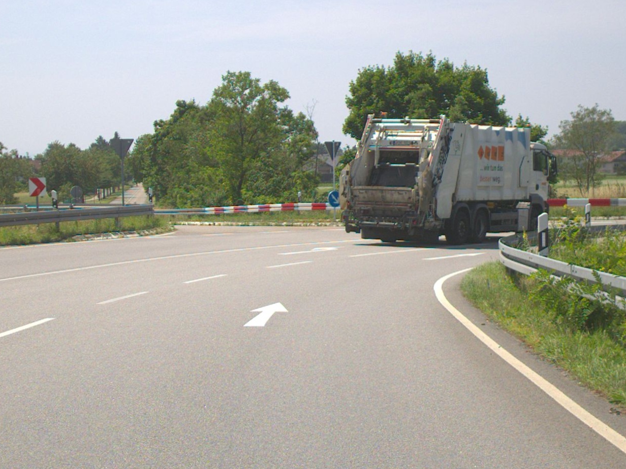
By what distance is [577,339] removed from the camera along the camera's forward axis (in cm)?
1654

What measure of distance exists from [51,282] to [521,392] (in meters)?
16.4

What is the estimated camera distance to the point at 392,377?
14524 mm

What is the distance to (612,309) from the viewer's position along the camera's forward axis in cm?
1469

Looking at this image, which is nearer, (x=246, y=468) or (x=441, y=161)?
(x=246, y=468)

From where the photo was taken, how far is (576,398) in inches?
521

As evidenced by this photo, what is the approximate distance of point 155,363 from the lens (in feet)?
50.9

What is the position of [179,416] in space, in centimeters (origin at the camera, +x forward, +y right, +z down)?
(1179, -91, 123)

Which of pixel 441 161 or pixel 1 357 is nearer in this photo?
pixel 1 357

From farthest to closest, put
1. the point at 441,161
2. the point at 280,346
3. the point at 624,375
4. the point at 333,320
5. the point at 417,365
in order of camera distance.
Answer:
the point at 441,161 > the point at 333,320 > the point at 280,346 > the point at 417,365 > the point at 624,375

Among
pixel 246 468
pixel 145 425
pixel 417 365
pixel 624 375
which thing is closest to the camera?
pixel 246 468

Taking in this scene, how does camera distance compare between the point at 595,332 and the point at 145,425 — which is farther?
the point at 595,332

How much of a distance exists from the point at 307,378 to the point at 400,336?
4.57 m

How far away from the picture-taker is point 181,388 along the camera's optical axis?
44.7 feet

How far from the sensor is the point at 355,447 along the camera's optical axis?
34.7ft

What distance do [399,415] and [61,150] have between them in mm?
35568

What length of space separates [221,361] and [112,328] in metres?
3.95

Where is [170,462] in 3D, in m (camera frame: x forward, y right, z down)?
(9.80, -0.80, 1.28)

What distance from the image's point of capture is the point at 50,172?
152 ft

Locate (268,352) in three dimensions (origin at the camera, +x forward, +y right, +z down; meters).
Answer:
(16.70, -0.43, 1.13)

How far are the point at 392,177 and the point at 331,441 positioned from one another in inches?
1525

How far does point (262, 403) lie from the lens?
1262cm

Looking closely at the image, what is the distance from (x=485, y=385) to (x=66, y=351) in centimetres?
449
